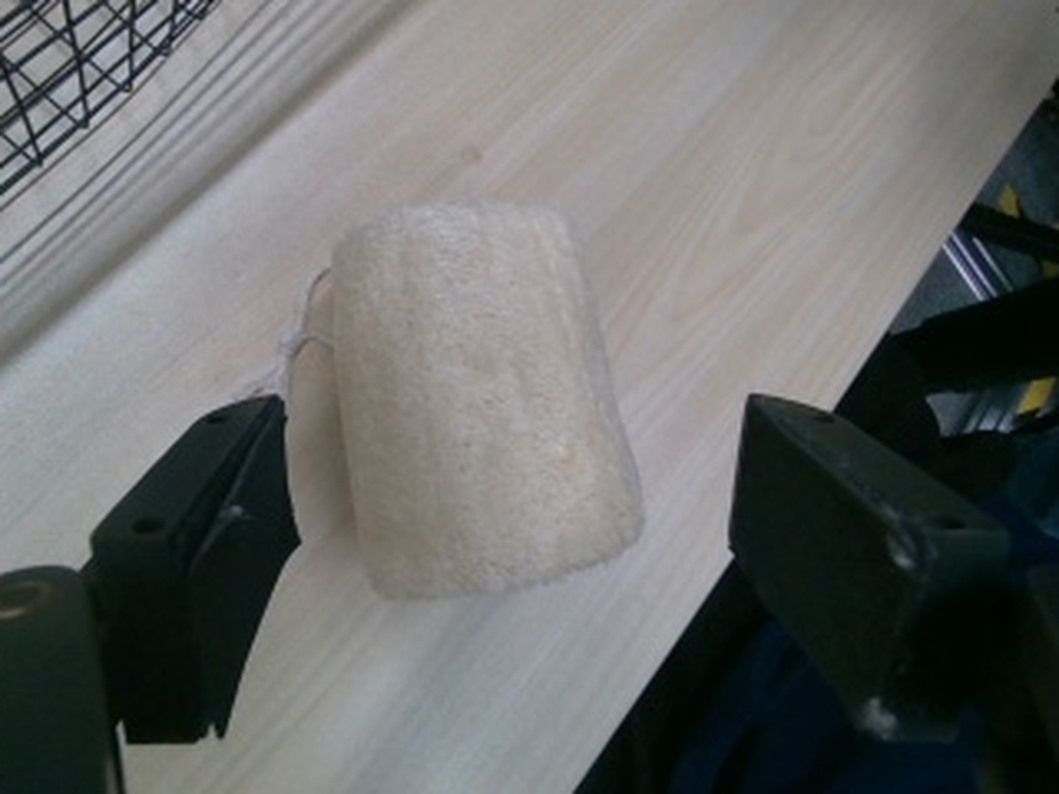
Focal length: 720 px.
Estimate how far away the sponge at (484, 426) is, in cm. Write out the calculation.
Physical size ≈ 7.5 cm
Endpoints: (448, 205), (511, 590)
Apparent size = √((511 − 448)² + (590 − 205)²) = 390 px
Distance from the camera = focal length × physical size ÷ apparent size = 720 × 7.5 ÷ 390 = 13.8 cm
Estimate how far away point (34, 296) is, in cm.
16.0
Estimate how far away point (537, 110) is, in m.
0.21
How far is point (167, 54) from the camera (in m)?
0.17
